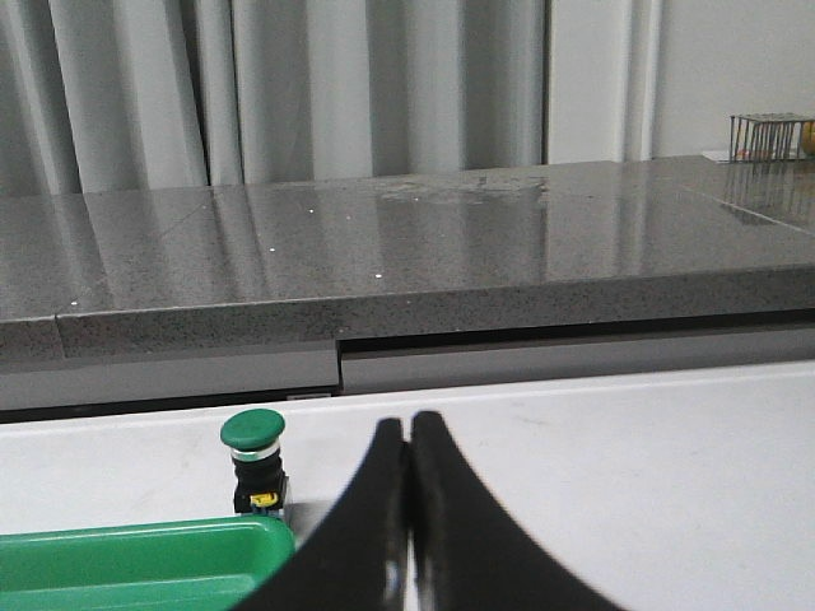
> Moving the green button near (252,429) toward the green tray near (199,565): up or down, as seen in the picture?
down
> In the frame, are the gripper jaws left or right of the green button near (252,429)?
right
> As seen in the picture, which way should the gripper move horizontally to make room between itself and the green tray near (199,565)?
right
